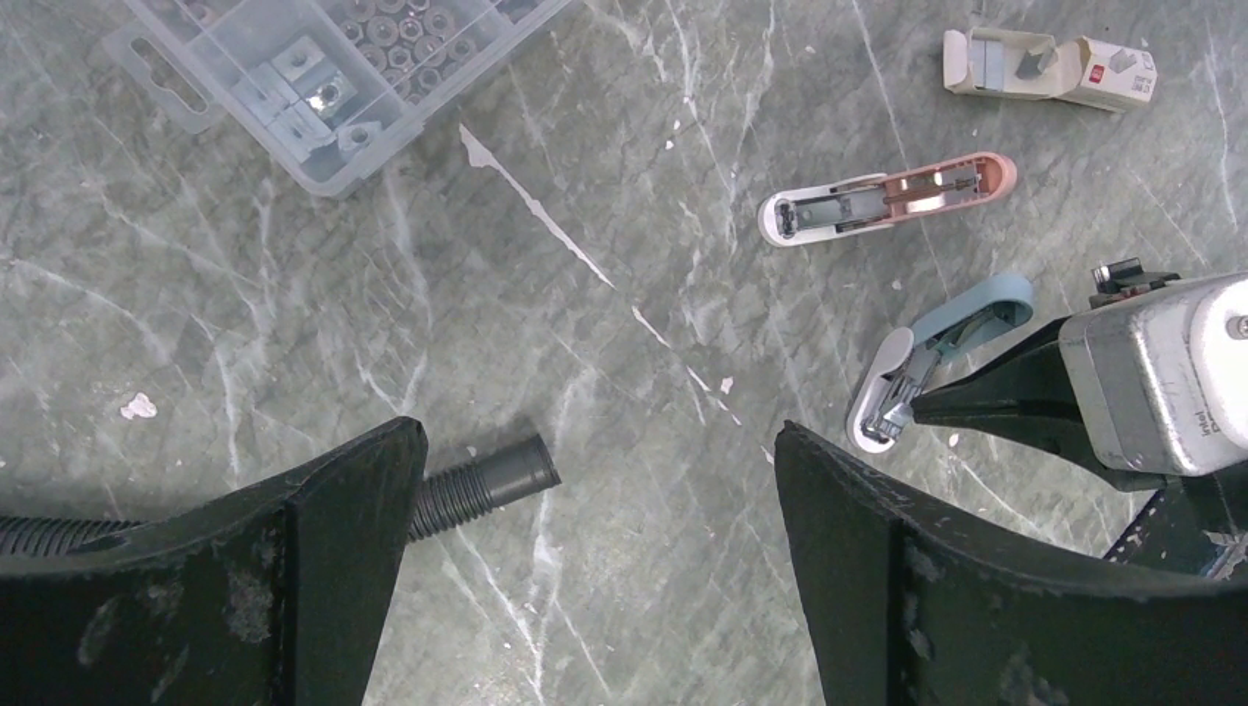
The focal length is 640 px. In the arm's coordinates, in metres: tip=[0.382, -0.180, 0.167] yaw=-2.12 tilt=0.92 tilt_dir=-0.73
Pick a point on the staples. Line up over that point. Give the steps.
Staples: pixel (991, 62)
Where the gripper would land: (535, 395)
Error right in the image ~ 0.245 m
Error up in the image ~ 0.182 m
Image right, in the arm's axes = (cos(yaw), sin(yaw)) = (cos(-2.12), sin(-2.12)) = (-0.522, -0.853)
Image up, in the arm's axes = (-sin(yaw), cos(yaw)) = (0.853, -0.522)
Move = error right * image right + error up * image up = 0.245 * (-0.522, -0.853) + 0.182 * (0.853, -0.522) = (0.027, -0.304) m
Goal = tip + move = (0.382, -0.180) + (0.027, -0.304) = (0.409, -0.484) m
Distance to move = sqrt(0.027**2 + (-0.304)**2) = 0.305 m
Already lined up (within 0.02 m)? 0.305 >= 0.02, so no
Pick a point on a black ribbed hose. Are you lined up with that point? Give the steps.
Black ribbed hose: pixel (492, 477)
Where the gripper would land: (535, 395)
Error right in the image ~ -0.020 m
Error up in the image ~ -0.034 m
Image right, in the arm's axes = (cos(yaw), sin(yaw)) = (cos(-2.12), sin(-2.12)) = (-0.522, -0.853)
Image up, in the arm's axes = (-sin(yaw), cos(yaw)) = (0.853, -0.522)
Move = error right * image right + error up * image up = -0.020 * (-0.522, -0.853) + (-0.034) * (0.853, -0.522) = (-0.019, 0.035) m
Goal = tip + move = (0.382, -0.180) + (-0.019, 0.035) = (0.363, -0.145) m
Distance to move = sqrt((-0.019)**2 + 0.035**2) = 0.040 m
Lined up (within 0.02 m)? 0.040 >= 0.02, so no
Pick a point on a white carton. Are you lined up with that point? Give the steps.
White carton: pixel (1095, 75)
Where the gripper would land: (535, 395)
Error right in the image ~ 0.298 m
Error up in the image ~ 0.173 m
Image right, in the arm's axes = (cos(yaw), sin(yaw)) = (cos(-2.12), sin(-2.12)) = (-0.522, -0.853)
Image up, in the arm's axes = (-sin(yaw), cos(yaw)) = (0.853, -0.522)
Move = error right * image right + error up * image up = 0.298 * (-0.522, -0.853) + 0.173 * (0.853, -0.522) = (-0.008, -0.344) m
Goal = tip + move = (0.382, -0.180) + (-0.008, -0.344) = (0.374, -0.524) m
Distance to move = sqrt((-0.008)**2 + (-0.344)**2) = 0.344 m
Lined up (within 0.02 m)? 0.344 >= 0.02, so no
